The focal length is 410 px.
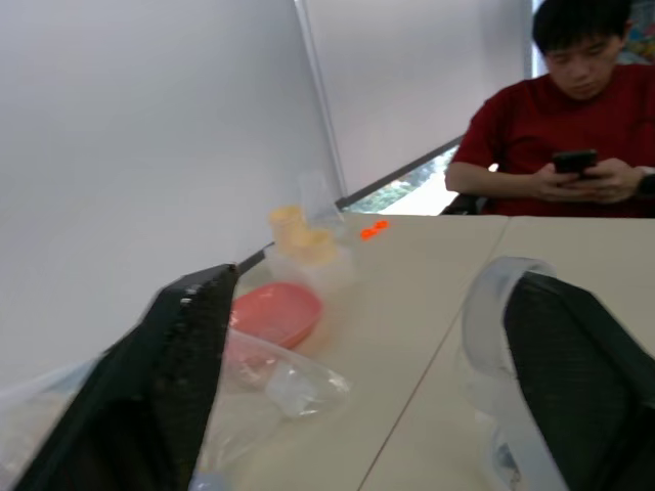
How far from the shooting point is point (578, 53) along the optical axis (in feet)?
2.915

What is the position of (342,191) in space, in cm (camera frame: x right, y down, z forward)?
(4.1, -16.2, 115.9)

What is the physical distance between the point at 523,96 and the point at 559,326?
1.186m

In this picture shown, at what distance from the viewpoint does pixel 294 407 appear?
39.3 cm

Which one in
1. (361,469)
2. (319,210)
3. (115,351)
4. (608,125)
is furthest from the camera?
(608,125)

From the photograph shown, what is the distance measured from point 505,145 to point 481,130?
7.8 cm

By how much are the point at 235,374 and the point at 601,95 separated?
105.9 cm

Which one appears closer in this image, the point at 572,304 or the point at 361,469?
the point at 572,304

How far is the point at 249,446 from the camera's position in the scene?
1.218 ft

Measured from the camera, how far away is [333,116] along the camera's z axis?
1092mm

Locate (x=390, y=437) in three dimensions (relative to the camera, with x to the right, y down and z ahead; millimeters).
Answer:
(55, 166, 352)

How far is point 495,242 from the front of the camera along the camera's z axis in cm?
62.1

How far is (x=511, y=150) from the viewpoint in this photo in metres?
1.091

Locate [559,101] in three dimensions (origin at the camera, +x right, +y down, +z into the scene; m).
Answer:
(0.586, -0.373, 1.011)

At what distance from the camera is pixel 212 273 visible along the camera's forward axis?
0.306 feet

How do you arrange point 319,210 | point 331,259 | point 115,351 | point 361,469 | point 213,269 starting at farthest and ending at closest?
point 319,210 → point 331,259 → point 361,469 → point 213,269 → point 115,351

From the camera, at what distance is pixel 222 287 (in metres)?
0.092

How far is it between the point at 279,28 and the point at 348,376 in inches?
32.87

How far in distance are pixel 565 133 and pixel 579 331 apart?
1117mm

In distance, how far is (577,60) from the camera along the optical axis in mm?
898

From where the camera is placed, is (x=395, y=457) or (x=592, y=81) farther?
(x=592, y=81)

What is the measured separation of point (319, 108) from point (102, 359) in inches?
41.90

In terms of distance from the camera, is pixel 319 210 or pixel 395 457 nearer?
pixel 395 457
